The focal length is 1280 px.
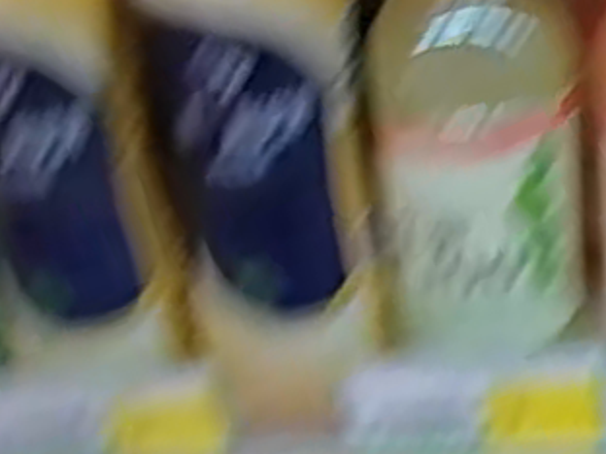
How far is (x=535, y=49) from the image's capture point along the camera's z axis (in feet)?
1.268

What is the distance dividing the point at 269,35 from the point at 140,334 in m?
0.116

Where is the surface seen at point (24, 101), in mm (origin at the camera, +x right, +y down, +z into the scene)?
(-83, -38, 387)

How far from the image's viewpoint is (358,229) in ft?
1.366

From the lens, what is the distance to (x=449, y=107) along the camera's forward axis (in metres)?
0.397

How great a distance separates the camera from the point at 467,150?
0.399 m

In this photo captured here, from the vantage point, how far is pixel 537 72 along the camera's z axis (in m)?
0.388

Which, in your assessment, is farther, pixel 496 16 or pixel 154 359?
pixel 154 359

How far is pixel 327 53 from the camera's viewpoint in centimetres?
37.8

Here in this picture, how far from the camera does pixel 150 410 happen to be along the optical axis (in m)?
0.425

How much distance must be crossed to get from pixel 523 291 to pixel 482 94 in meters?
0.066

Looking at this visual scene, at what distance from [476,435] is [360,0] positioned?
142mm

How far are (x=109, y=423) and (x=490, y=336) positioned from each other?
12.6cm

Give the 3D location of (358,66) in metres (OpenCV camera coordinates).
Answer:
(0.017, -0.050, 0.399)

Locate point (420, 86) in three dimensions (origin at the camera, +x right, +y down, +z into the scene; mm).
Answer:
(37, -44, 397)

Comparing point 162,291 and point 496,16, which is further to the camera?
point 162,291

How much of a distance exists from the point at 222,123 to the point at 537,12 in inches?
4.01

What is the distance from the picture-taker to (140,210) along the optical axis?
0.416 metres

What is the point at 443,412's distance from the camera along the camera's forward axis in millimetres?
408
